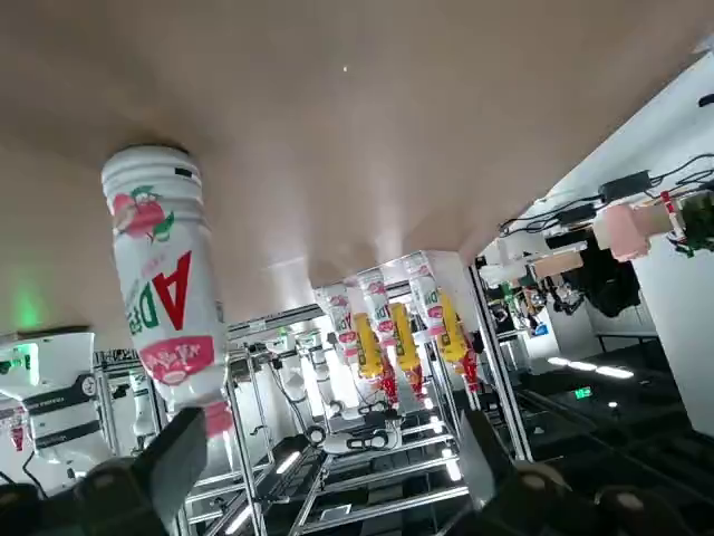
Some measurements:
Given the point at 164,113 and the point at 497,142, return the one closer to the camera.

The point at 164,113.

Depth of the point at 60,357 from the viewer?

~81.8 centimetres.

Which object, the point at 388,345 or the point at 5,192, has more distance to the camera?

The point at 388,345.

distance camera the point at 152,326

~27.6 centimetres.

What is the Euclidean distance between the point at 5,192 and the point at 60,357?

~63.9 centimetres.

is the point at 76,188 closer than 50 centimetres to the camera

Yes.

